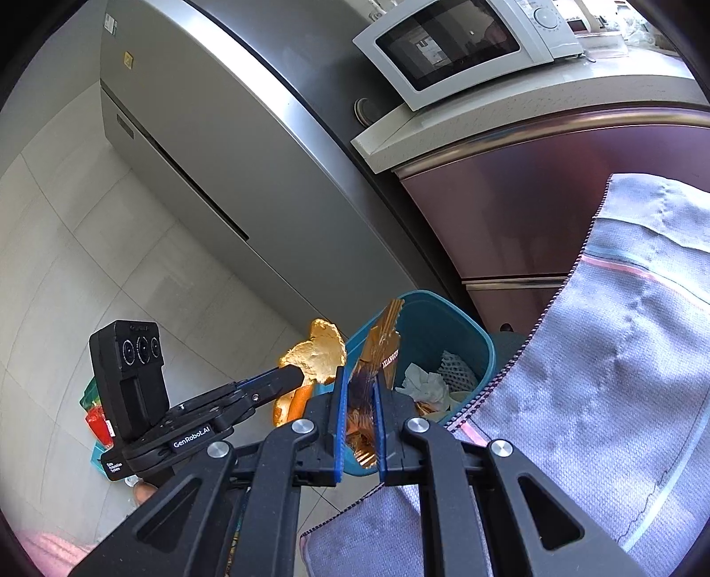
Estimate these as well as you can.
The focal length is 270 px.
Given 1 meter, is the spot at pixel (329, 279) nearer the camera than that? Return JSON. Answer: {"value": true}
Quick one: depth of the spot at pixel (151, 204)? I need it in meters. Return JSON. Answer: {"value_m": 0.961}
